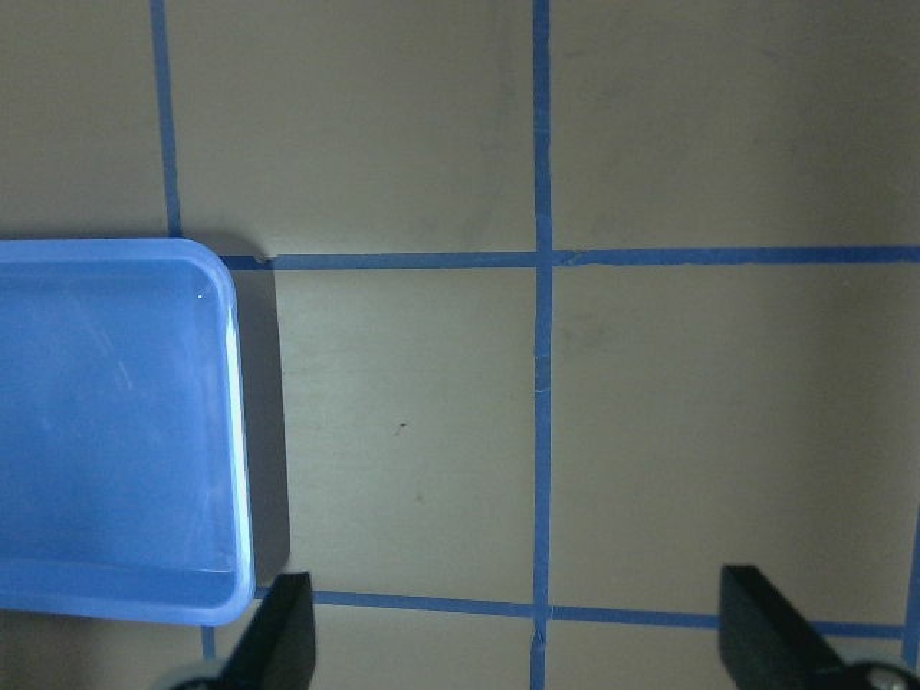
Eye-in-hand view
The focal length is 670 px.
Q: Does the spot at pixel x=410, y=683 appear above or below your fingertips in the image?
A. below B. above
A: A. below
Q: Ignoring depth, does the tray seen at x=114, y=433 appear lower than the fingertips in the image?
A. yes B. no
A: B. no
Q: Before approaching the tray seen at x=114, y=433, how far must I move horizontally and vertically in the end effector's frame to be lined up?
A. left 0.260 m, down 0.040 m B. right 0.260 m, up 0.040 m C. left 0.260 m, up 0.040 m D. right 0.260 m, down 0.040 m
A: A. left 0.260 m, down 0.040 m
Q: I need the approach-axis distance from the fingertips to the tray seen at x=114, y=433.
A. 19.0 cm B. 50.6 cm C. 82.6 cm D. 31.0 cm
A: D. 31.0 cm
